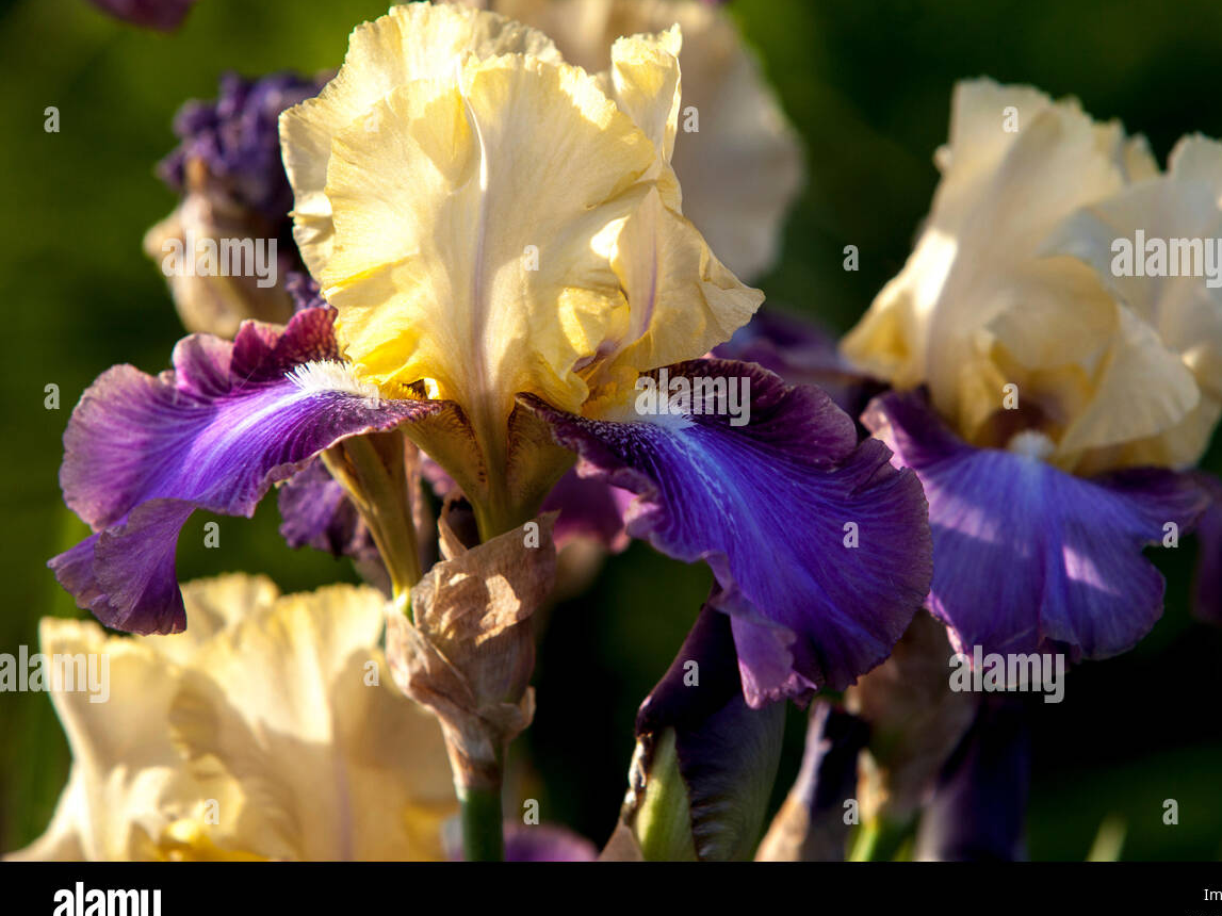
The pale yellow iris flower seen at column 504, row 224 and pixel column 555, row 203 sit about 0.9 cm from each other.
Taking depth into account, the bearded iris flower seen at column 508, row 349 and the violet iris petal seen at column 775, row 523 are 5.1 cm apart.
The picture puts pixel column 750, row 560 at a depth of 29.7 cm.
Pixel column 862, row 373 lies at a distance from the purple iris flower seen at column 680, row 476 of about 12.2 cm.
